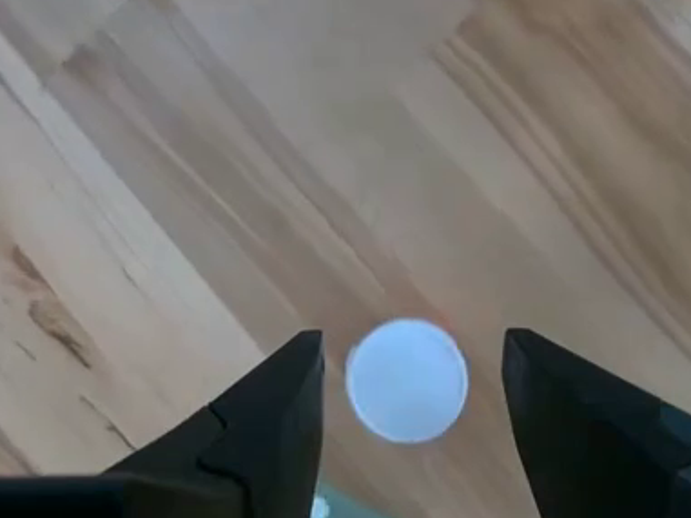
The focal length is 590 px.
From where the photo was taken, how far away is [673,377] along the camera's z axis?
0.173 metres

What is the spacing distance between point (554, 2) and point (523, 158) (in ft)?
0.168

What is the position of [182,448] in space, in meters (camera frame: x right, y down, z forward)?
(-0.018, 0.021, 0.065)

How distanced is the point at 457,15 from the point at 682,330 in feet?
0.398

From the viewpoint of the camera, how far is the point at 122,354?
0.204 m

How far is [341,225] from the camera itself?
0.193m

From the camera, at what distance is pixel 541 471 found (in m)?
0.088

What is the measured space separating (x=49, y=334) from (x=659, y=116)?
215 millimetres

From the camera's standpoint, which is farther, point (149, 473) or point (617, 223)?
point (617, 223)

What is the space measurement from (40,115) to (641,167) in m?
0.205

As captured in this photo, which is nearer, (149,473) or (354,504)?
(149,473)

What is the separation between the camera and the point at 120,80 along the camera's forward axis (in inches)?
8.22

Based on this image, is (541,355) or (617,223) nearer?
(541,355)

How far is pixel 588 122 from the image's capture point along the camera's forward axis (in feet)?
0.593

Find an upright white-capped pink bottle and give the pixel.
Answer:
(407, 379)

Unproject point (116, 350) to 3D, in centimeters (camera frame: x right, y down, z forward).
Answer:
(-7.8, 3.1, 20.5)

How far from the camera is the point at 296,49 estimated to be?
19.8 cm

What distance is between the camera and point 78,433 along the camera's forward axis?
206 mm
